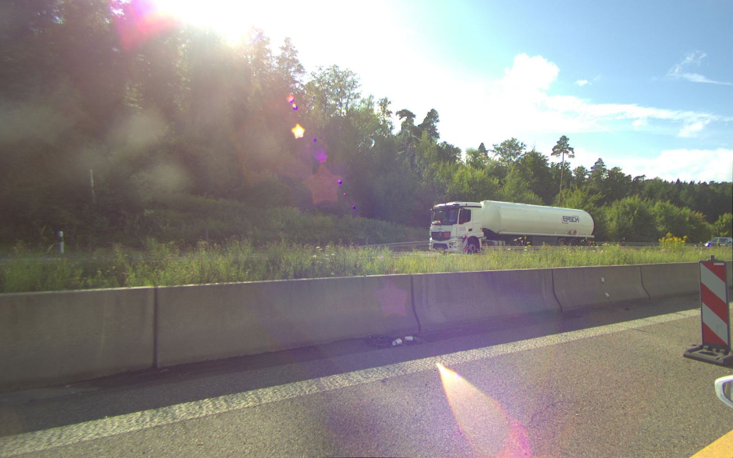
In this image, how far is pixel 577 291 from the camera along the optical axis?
7.99 m

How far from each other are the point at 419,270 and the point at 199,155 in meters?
32.8

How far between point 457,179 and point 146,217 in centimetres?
2594

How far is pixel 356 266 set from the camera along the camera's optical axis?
21.0 ft

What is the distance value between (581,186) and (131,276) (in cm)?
5150

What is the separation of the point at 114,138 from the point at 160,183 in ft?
51.5

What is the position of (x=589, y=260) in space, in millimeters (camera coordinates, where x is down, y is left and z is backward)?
(652, -5282, -9009)

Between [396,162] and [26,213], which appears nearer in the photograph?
[26,213]

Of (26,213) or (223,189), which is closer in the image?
(26,213)

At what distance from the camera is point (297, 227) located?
28551mm

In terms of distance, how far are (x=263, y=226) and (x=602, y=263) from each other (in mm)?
23852

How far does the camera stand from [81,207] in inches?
860

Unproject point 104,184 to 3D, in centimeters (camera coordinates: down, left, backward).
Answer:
(-264, 1555, -2202)

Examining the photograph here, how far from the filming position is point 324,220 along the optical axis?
30.5m

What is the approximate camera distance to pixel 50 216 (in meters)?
20.9

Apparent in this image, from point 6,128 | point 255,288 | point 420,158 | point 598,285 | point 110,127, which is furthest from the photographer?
point 420,158

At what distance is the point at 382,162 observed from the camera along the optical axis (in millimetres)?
51930

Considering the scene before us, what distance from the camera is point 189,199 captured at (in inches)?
1110

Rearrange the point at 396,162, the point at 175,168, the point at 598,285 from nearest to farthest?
the point at 598,285 < the point at 175,168 < the point at 396,162

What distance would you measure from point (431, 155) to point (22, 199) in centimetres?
4627

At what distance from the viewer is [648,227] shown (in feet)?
172

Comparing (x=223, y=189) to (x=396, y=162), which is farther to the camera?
(x=396, y=162)

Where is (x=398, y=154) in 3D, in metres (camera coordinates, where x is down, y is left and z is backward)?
(-10.46, -4.16, -52.97)
